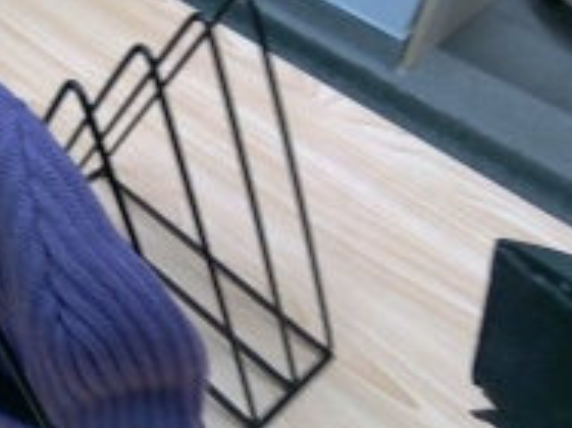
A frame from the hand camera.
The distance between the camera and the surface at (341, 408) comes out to 35 cm.
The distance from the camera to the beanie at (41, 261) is 19 cm.
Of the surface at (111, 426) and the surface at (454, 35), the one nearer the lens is the surface at (111, 426).
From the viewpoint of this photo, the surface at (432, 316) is 40 cm away.
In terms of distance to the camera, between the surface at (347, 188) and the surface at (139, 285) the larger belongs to the surface at (347, 188).
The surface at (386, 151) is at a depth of 49 cm.
